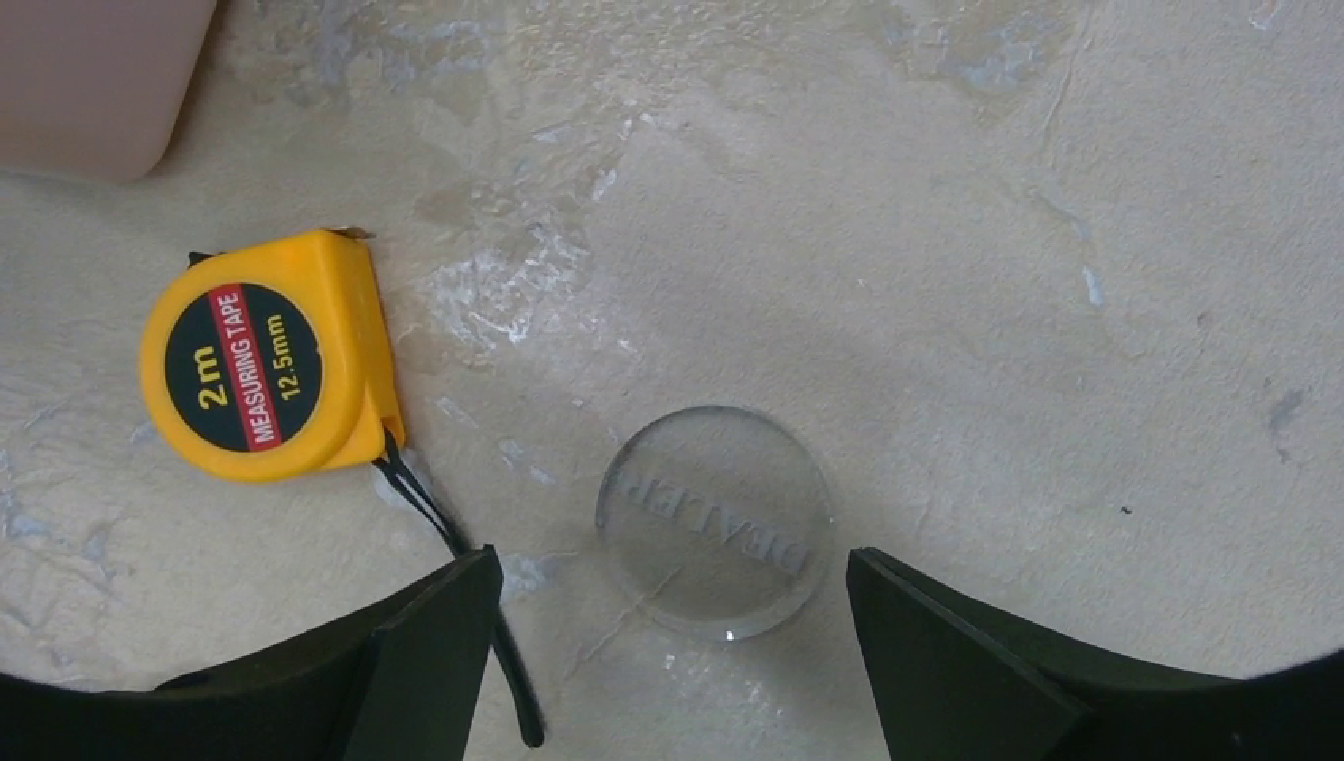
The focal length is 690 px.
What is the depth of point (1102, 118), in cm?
16.1
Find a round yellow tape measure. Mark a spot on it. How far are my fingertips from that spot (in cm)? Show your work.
Where the fingertips would meet: pixel (673, 558), depth ≈ 14.6 cm
Round yellow tape measure: pixel (268, 389), depth ≈ 16.2 cm
Ahead = object depth - fingertip depth = 16.2 - 14.6 = 1.6 cm
Right of the fingertips ≈ -9.6 cm
Down from the fingertips ≈ -3.6 cm
Distance = sqrt(ahead^2 + right^2 + down^2) = sqrt(1.6^2 + (-9.6)^2 + (-3.6)^2) = 10.4 cm
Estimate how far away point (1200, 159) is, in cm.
16.0
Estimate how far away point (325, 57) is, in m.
0.178
